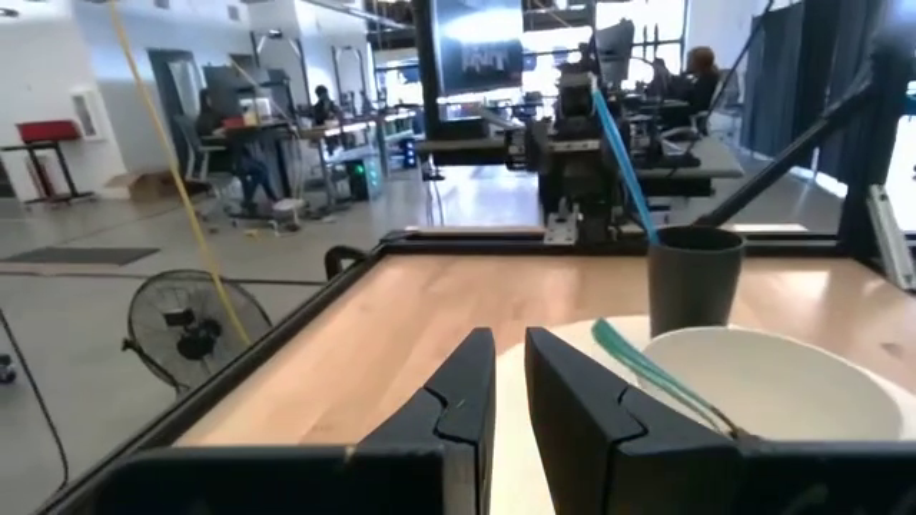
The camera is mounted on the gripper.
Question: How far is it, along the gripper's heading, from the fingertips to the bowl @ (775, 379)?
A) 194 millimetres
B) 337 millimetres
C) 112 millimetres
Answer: A

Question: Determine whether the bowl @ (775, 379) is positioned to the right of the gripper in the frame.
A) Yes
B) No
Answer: A

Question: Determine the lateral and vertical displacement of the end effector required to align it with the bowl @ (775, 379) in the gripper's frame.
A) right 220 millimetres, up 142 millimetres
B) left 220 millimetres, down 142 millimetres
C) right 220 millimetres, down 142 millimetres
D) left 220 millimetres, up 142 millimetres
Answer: C

